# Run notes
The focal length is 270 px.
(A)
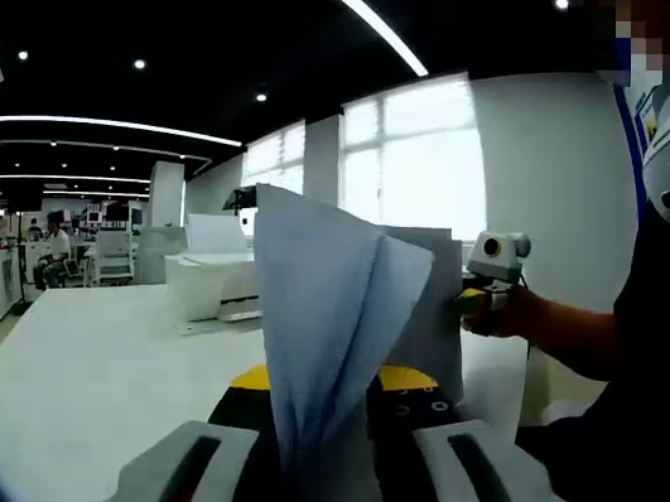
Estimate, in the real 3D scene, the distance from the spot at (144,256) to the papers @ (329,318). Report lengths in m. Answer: 1.45 metres
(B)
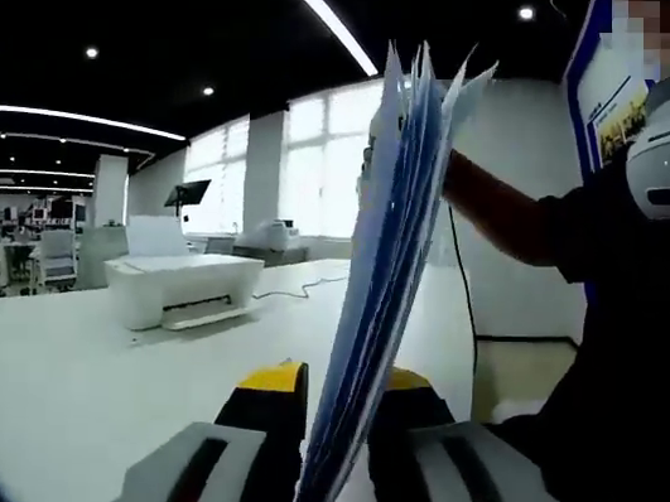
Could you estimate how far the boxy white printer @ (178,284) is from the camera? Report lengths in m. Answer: 0.55 metres
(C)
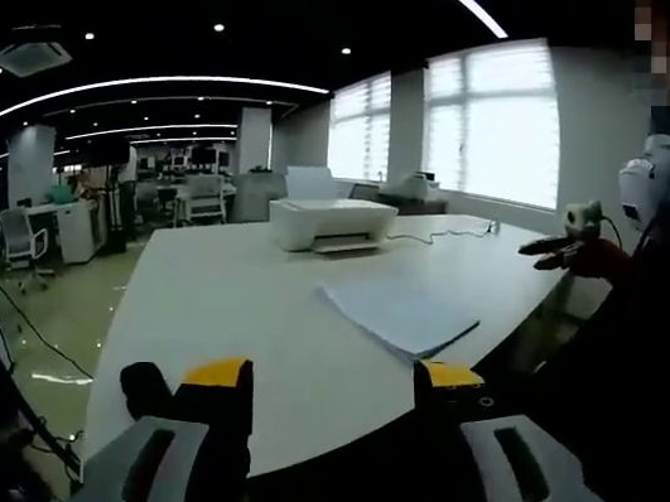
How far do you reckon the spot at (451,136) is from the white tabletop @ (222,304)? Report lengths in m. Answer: 3.10 metres
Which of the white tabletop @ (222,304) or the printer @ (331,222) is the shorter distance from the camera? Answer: the white tabletop
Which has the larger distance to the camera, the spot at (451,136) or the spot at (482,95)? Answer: the spot at (451,136)
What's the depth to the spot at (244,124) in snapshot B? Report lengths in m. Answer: 3.50 metres
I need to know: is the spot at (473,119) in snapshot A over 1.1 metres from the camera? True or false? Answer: true
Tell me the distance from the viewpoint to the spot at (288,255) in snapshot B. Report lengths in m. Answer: 2.72 metres
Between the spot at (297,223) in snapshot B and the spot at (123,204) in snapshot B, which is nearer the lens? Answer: the spot at (297,223) in snapshot B
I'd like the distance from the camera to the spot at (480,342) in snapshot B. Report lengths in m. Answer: 2.08 metres
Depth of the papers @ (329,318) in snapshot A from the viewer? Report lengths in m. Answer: 0.08 metres
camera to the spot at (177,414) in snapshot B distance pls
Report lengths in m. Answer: 0.25 metres
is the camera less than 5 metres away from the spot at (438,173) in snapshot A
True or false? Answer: true
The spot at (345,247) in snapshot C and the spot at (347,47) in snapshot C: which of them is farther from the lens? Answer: the spot at (347,47) in snapshot C
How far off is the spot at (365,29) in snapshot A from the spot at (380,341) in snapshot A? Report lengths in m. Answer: 2.93 metres
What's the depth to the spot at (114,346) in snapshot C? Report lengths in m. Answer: 0.29 metres
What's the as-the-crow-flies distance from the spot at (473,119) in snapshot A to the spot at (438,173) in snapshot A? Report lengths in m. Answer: 0.71 metres
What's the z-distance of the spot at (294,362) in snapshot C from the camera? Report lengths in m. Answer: 0.35 metres
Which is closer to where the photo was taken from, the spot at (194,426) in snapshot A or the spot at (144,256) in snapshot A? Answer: the spot at (194,426) in snapshot A
